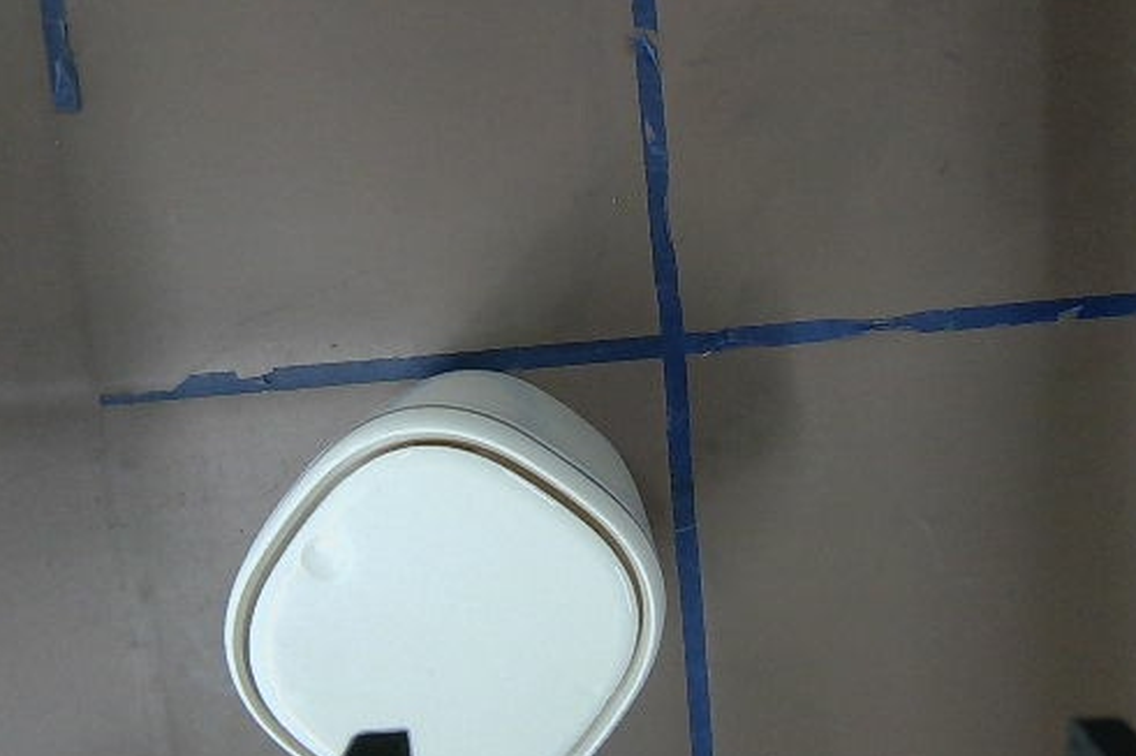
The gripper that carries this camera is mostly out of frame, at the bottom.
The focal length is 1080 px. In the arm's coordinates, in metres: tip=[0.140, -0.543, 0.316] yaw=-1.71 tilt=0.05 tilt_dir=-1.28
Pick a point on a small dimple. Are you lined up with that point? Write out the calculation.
Small dimple: pixel (325, 551)
Going straight down, the gripper lands at: (647, 430)
Offset right in the image ~ -0.107 m
Offset up in the image ~ -0.015 m
Image right, in the arm's axes = (cos(yaw), sin(yaw)) = (cos(-1.71), sin(-1.71)) = (-0.139, -0.990)
Image up, in the arm's axes = (-sin(yaw), cos(yaw)) = (0.990, -0.139)
Move = offset right * image right + offset up * image up = -0.107 * (-0.139, -0.990) + (-0.015) * (0.990, -0.139) = (0.000, 0.108) m
New position = tip + move = (0.140, -0.543) + (0.000, 0.108) = (0.140, -0.435) m
Distance to move = sqrt(0.000**2 + 0.108**2) = 0.108 m
Lined up (within 0.02 m)? 0.108 >= 0.02, so no
